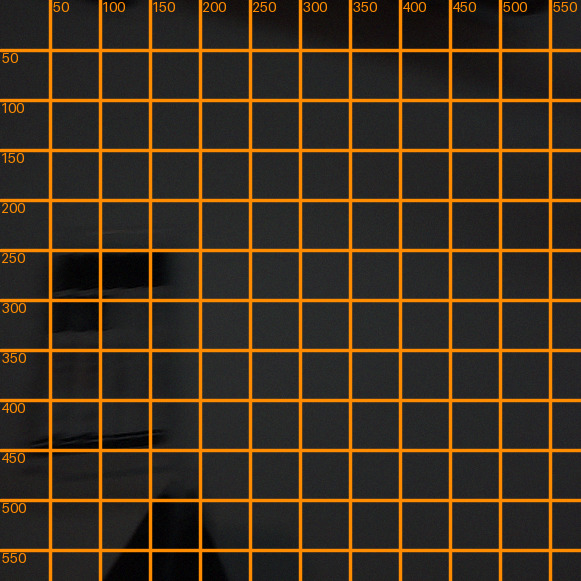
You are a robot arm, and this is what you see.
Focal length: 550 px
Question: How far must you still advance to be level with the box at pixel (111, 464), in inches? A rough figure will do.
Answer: 7 inches from the fingertips.

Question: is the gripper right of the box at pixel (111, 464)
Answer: Yes.

